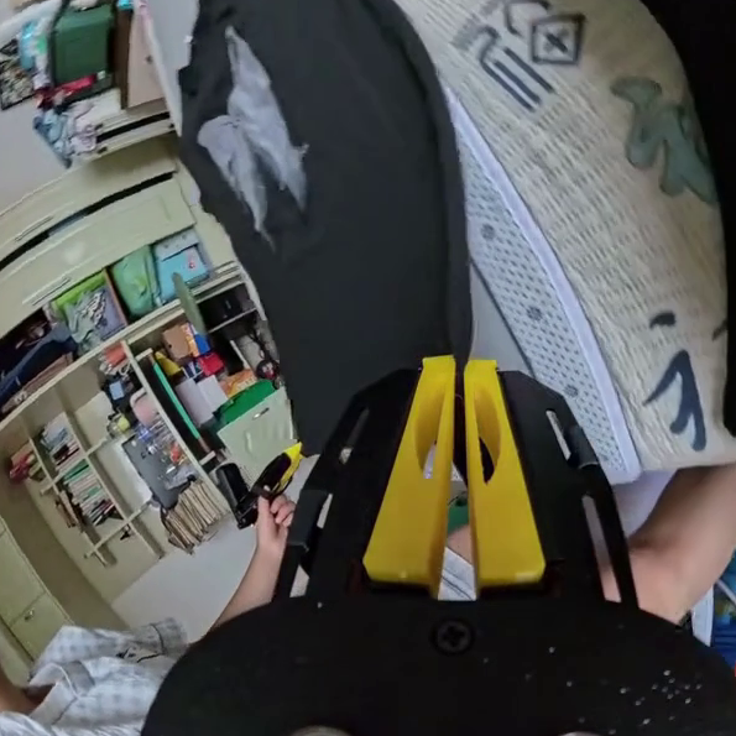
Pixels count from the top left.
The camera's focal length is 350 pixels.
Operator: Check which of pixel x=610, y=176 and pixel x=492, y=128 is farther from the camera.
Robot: Pixel x=492, y=128 is farther.
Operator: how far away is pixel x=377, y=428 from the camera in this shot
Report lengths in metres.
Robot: 0.090 m or so.
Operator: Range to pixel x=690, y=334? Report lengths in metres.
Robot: It's 0.144 m away.
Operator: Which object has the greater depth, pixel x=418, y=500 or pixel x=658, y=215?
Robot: Pixel x=658, y=215 is farther.
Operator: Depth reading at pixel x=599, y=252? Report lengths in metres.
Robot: Roughly 0.174 m.
